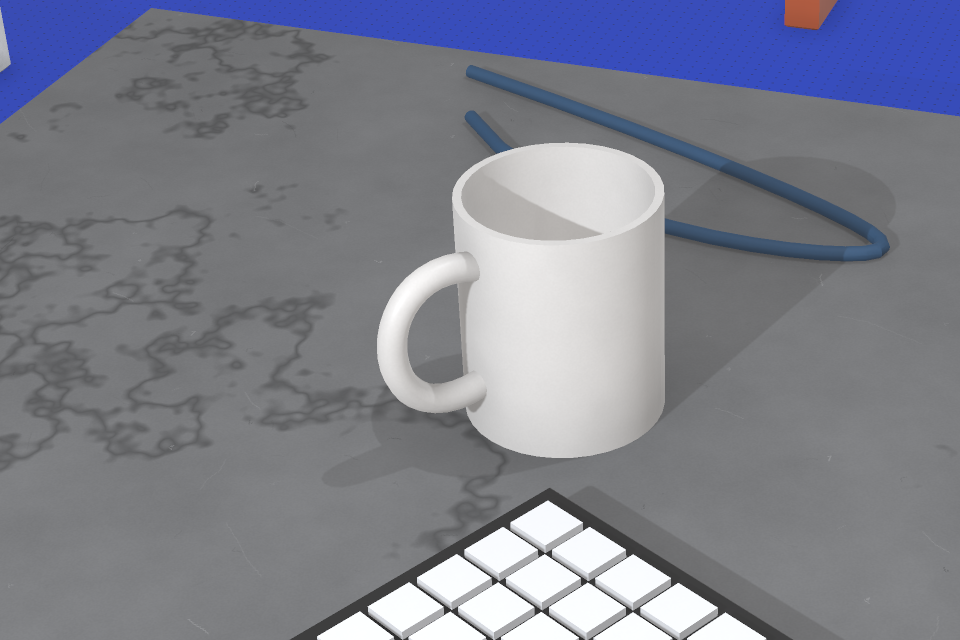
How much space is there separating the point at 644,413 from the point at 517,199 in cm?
8.7

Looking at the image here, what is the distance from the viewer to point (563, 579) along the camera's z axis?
621 millimetres

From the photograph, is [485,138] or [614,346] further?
[485,138]

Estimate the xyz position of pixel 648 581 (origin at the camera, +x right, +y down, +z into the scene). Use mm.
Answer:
(50, 78, 618)

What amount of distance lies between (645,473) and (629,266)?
0.072m

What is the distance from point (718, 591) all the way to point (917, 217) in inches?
9.72

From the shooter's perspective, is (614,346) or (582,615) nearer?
(582,615)

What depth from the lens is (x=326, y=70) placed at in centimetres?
96.9

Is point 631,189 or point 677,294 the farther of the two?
point 677,294

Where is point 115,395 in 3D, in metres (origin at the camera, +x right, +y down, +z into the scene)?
(-0.131, 0.027, 0.747)

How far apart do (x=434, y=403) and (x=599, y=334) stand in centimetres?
6.0

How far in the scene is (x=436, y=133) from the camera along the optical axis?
90.9 cm

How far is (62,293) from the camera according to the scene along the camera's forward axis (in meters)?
0.809

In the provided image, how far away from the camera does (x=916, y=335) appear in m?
0.754

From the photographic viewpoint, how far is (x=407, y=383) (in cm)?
68.0

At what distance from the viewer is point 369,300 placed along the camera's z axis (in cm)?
79.4

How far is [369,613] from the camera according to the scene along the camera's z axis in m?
0.615

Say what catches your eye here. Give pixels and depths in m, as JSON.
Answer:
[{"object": "mug", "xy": [547, 302], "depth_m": 0.668}]
